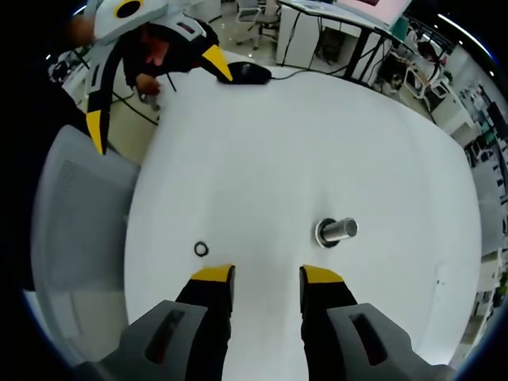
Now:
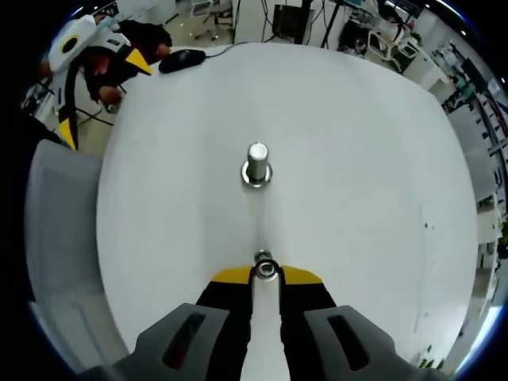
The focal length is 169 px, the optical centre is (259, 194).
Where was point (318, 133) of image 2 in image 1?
[375, 189]
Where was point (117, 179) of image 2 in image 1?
[161, 194]
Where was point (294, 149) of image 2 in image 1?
[355, 203]
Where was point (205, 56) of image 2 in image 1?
[271, 77]
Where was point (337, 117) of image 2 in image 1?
[390, 173]
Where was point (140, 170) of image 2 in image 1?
[194, 192]
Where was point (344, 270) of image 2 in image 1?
hidden
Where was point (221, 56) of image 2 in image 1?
[287, 81]
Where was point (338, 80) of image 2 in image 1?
[392, 131]
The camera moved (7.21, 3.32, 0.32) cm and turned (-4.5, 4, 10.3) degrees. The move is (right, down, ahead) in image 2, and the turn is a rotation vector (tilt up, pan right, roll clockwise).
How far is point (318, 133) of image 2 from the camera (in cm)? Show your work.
In image 1: (375, 189)
Lens distortion: too large to triangulate
Estimated depth ≈ 22.4 cm
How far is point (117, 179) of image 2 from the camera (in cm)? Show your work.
In image 1: (161, 194)
Lens distortion: too large to triangulate
Estimated depth ≈ 19.5 cm
